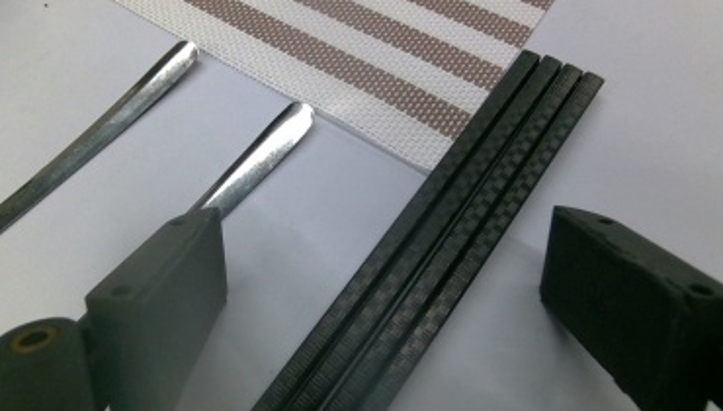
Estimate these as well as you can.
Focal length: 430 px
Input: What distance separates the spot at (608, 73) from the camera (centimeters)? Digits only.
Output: 13.7
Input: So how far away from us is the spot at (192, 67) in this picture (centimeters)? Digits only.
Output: 13.7
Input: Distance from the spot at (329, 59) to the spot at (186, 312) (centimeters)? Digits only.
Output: 9.6
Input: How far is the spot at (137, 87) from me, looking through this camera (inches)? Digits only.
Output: 5.1
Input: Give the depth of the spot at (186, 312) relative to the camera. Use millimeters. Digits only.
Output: 70
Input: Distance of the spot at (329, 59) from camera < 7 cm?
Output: no
